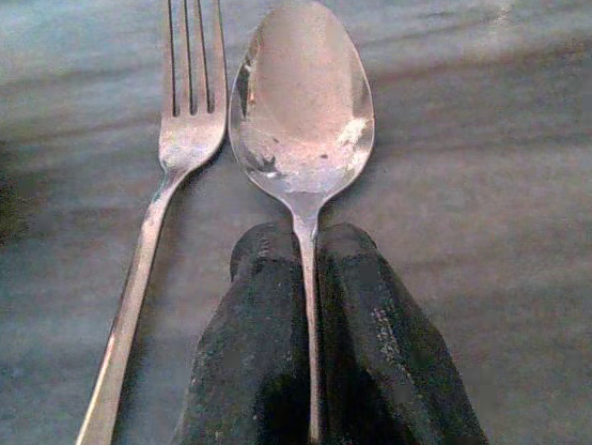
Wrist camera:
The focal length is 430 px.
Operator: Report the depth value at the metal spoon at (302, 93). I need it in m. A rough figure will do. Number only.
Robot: 0.12
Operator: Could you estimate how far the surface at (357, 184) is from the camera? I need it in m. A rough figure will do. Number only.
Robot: 0.11
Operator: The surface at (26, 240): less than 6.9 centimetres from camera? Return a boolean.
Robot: False
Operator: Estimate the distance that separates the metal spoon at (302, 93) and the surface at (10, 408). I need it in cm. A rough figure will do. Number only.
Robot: 10
